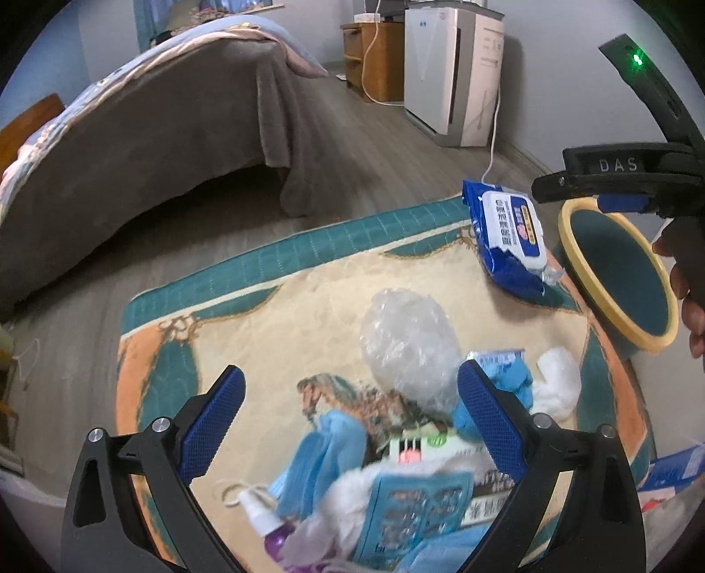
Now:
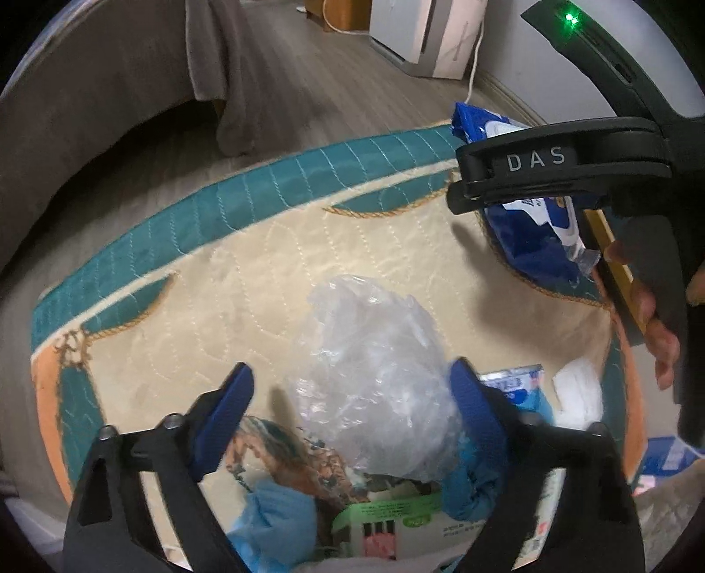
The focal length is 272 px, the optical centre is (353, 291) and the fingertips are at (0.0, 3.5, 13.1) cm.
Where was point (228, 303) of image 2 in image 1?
[317, 305]
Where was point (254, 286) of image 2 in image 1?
[335, 295]
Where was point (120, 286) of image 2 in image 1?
[234, 290]
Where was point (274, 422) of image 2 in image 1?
[343, 377]
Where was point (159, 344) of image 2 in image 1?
[262, 328]
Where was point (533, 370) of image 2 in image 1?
[517, 351]
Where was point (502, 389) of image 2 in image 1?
[494, 363]
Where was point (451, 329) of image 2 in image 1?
[460, 325]
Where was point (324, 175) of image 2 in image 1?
[379, 232]
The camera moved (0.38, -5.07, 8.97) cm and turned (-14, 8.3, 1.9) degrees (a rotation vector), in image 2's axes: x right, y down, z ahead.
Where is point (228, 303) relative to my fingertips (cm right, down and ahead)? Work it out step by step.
Same point in image 1: (317, 305)
Lens distortion: small
Corrected for the turn = (317, 305) rotated by (14, -8.3, -1.9) degrees = (274, 239)
Shift in y = 239 - 303 = -64 px
Pixels from centre = 239 - 291 = -52 px
Depth = (focal length · move down - pixels from centre · move ahead) / shift = (272 · (-5.07) - (-52) · 8.97) / (-64) = (-1379.04 - (-466.44)) / (-64) = -912.6 / (-64) = 14.3 cm
Right of the camera ≈ -7.1 cm
Down from the camera ≈ 0.7 cm
Offset = (right, down, depth) - fingertips = (-7.1, 0.7, 14.3) - (0.0, 3.5, 13.1) = (-7.1, -2.8, 1.2) cm
Would the fingertips close on that exact spot? no
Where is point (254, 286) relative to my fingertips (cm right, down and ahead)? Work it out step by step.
Same point in image 1: (335, 295)
Lens distortion: small
Corrected for the turn = (335, 295) rotated by (14, -8.3, -1.9) degrees = (293, 228)
Shift in y = 228 - 286 = -58 px
Pixels from centre = 228 - 291 = -63 px
Depth = (focal length · move down - pixels from centre · move ahead) / shift = (272 · (-5.07) - (-63) · 8.97) / (-58) = (-1379.04 - (-565.11)) / (-58) = -813.93 / (-58) = 14.0 cm
Right of the camera ≈ -5.4 cm
Down from the camera ≈ -0.3 cm
Offset = (right, down, depth) - fingertips = (-5.4, -0.3, 14.0) - (0.0, 3.5, 13.1) = (-5.4, -3.8, 0.9) cm
Would the fingertips close on that exact spot? no
